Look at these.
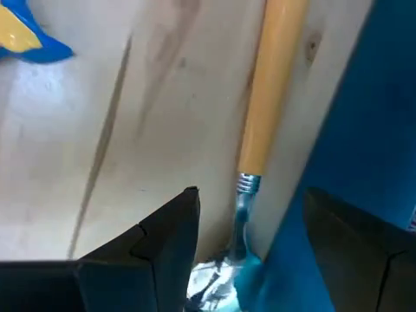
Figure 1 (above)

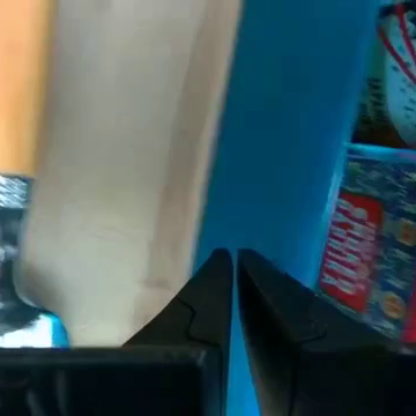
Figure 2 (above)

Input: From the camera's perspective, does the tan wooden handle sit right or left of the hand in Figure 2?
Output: left
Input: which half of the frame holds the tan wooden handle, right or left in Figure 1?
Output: right
